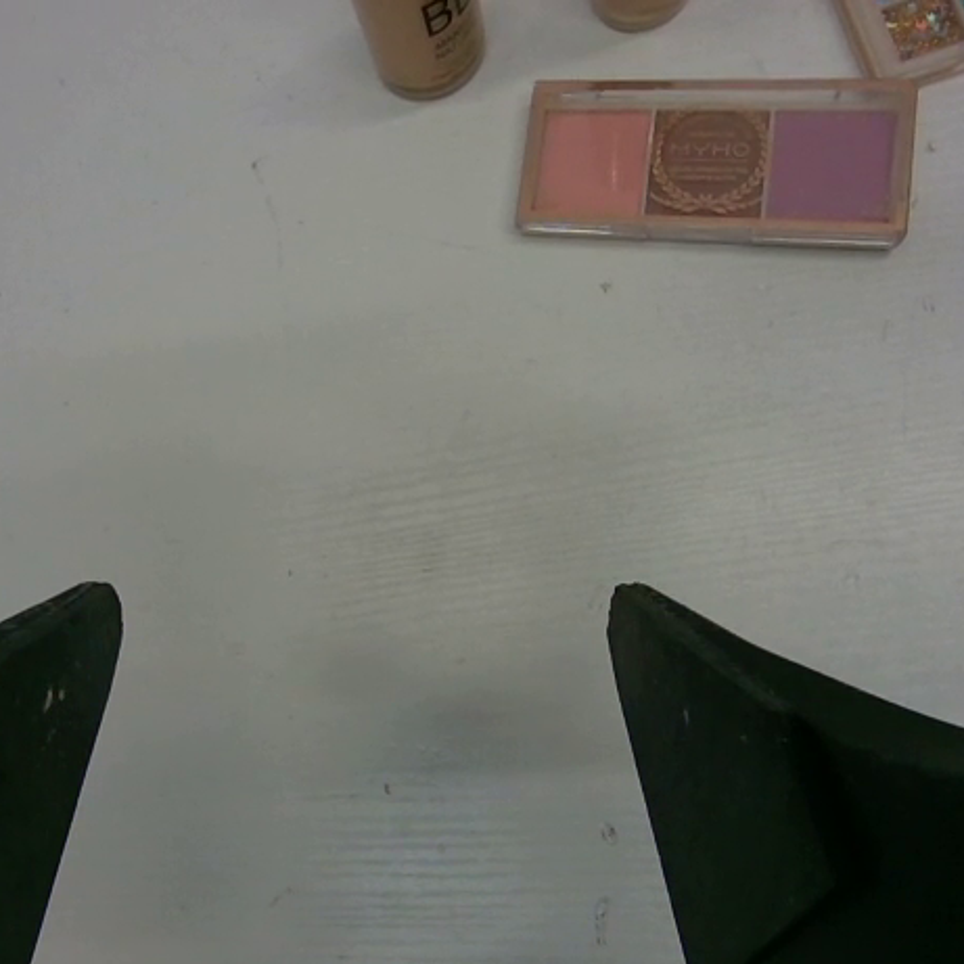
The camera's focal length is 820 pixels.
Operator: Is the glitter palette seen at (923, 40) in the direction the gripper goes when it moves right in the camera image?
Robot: yes
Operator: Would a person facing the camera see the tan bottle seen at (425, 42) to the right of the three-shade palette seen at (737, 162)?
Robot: yes
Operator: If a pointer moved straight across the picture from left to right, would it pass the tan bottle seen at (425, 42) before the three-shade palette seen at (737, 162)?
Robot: yes
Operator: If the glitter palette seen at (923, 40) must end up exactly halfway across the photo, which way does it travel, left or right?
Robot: left
